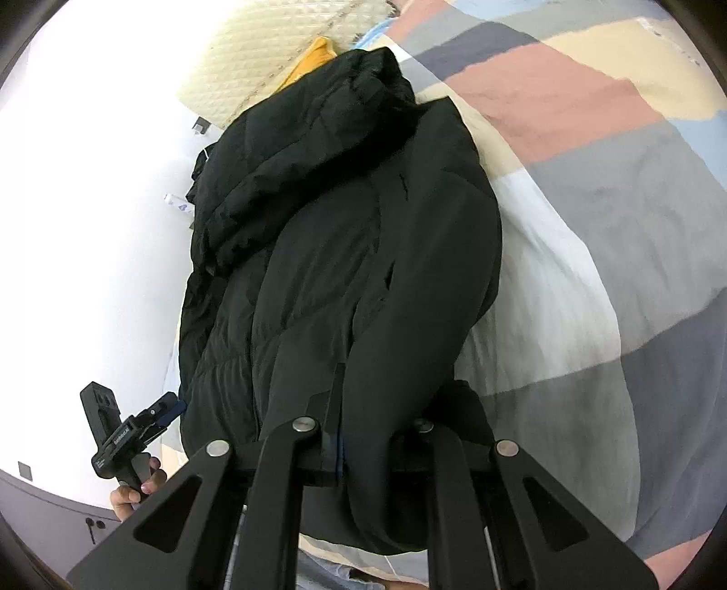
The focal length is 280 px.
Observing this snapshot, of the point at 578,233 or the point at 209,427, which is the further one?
the point at 209,427

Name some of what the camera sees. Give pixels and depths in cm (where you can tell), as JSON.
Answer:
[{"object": "bulky hood", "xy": [326, 126], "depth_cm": 22.9}, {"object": "coat", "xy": [390, 363]}]

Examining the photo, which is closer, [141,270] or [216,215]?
[216,215]

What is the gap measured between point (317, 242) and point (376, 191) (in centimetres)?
7.2

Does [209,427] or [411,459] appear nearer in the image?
[411,459]

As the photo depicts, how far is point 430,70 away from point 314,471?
1.650 feet

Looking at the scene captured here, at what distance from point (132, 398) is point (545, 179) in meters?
1.552

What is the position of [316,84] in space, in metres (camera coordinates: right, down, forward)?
(-0.047, -0.229, 0.232)

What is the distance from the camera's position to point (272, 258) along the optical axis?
1.011 ft

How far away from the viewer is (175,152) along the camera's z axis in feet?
4.151

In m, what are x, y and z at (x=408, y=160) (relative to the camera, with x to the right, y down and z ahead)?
(0.042, -0.120, 0.221)

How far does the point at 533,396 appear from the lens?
13.5cm

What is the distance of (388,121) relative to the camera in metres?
0.224

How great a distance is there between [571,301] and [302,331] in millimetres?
193

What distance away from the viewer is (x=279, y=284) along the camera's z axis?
0.884 feet

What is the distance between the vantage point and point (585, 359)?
11.9cm

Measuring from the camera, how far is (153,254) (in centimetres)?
114.7

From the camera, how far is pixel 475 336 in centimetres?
17.5
